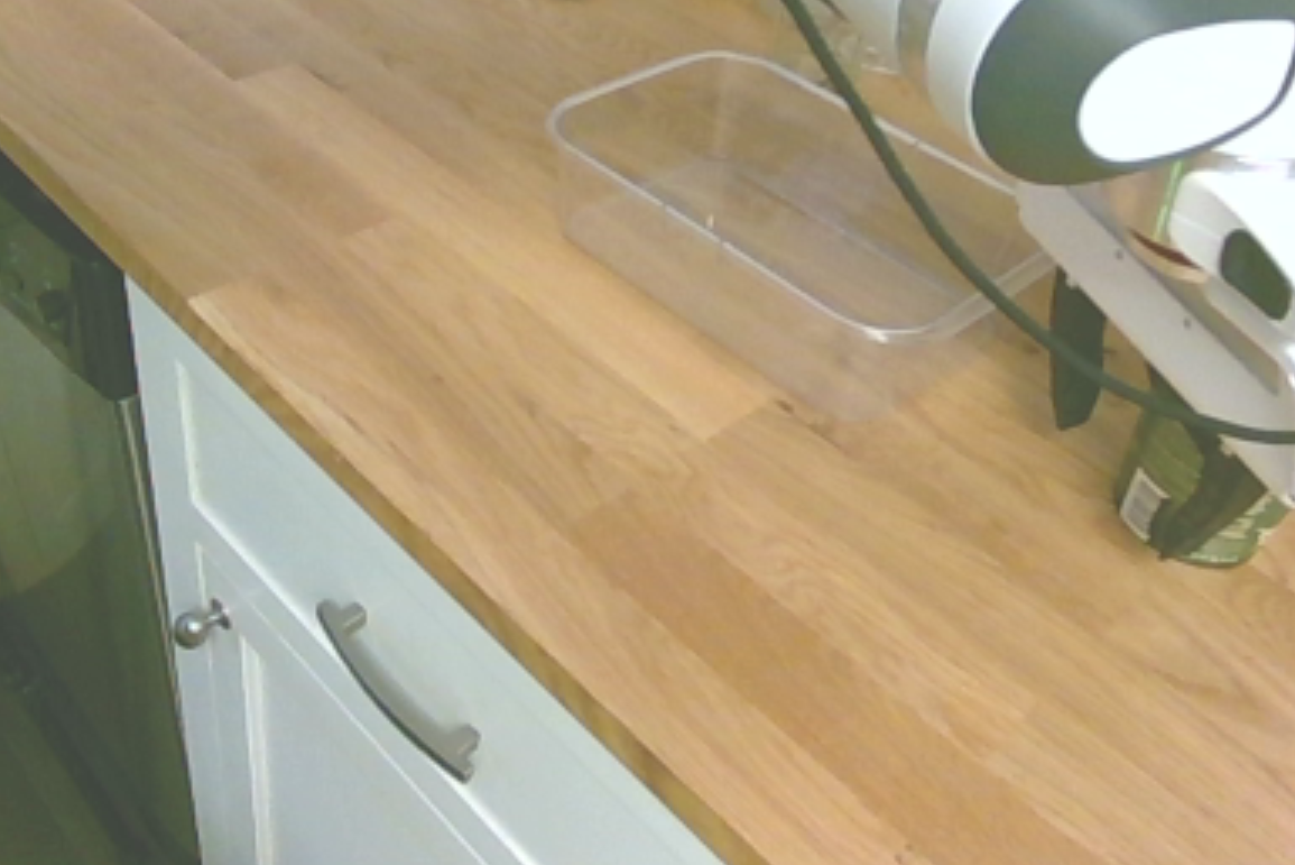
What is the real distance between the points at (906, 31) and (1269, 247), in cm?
14.3
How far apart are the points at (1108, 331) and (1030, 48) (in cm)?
26.8
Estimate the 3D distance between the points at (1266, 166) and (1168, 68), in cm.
9.2
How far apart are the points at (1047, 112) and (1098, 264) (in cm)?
20.1
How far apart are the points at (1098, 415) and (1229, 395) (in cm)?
14.5
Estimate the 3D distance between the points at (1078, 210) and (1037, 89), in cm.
20.5
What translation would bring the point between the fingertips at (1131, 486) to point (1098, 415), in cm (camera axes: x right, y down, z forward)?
-0.4, -3.1, 2.8
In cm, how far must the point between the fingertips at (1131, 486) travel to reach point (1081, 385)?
5.1
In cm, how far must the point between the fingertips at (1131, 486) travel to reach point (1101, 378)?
5.2
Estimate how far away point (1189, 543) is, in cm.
56.0
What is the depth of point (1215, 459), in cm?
52.7
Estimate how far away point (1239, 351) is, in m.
0.487
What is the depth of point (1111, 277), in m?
0.553
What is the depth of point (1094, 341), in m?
0.603
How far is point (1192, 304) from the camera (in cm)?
50.7
